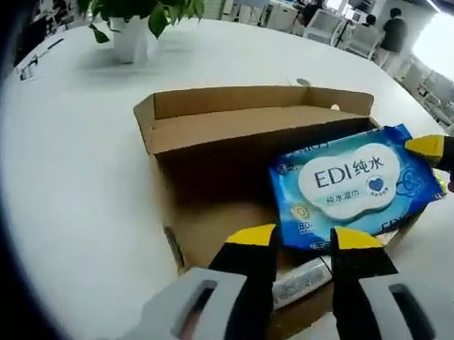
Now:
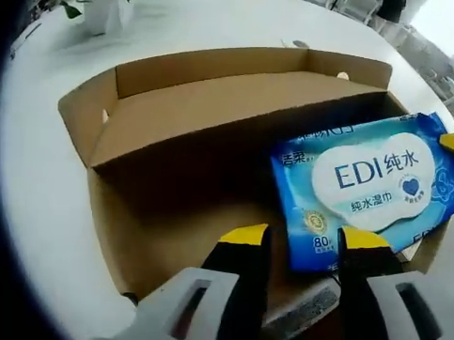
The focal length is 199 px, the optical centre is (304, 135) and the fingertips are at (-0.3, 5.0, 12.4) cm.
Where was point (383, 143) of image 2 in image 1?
[353, 152]
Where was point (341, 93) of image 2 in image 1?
[328, 119]
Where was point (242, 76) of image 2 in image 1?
[255, 108]
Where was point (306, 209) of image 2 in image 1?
[293, 203]
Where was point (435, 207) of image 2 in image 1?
[402, 200]
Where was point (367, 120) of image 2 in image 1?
[342, 137]
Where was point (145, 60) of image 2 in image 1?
[178, 90]
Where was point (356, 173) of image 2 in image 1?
[330, 176]
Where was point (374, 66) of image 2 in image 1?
[359, 97]
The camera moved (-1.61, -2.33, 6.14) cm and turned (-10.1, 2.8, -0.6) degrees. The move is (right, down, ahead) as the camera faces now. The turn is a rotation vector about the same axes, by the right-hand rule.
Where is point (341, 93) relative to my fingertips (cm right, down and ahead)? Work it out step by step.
Same point in image 1: (328, 119)
Lens distortion: small
Without the rotation = (328, 119) rotated by (10.1, -2.8, 0.6) degrees = (319, 83)
Parallax in x = 319 - 341 = -22 px
Pixels from centre = 319 - 304 = 15 px
Depth = (focal length × move right - pixels from centre × move ahead) / parallax = (199 × (-1.61) - 15 × 6.14) / (-22) = (-320.39 - 92.1) / (-22) = -412.49 / (-22) = 18.7 cm
Right of the camera ≈ 3.6 cm
Down from the camera ≈ -4.1 cm
From the fingertips = (right, down, depth) - fingertips = (3.6, -4.1, 18.7) - (-0.3, 5.0, 12.4) = (3.9, -9.1, 6.3) cm
Is that point where the fingertips would close? no
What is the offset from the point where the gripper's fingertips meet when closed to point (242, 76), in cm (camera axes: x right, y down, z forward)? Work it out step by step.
Same point in image 1: (255, 108)
Lens distortion: small
Without the rotation = (255, 108) rotated by (10.1, -2.8, 0.6) degrees = (243, 70)
Parallax in y = 70 - 76 = -6 px, too small to triangulate
Estimated depth ≈ 24.8 cm
Right of the camera ≈ -8.4 cm
Down from the camera ≈ -7.9 cm
From the fingertips = (right, down, depth) - fingertips = (-8.4, -7.9, 24.8) - (-0.3, 5.0, 12.4) = (-8.1, -12.9, 12.4) cm
Is that point where the fingertips would close? no
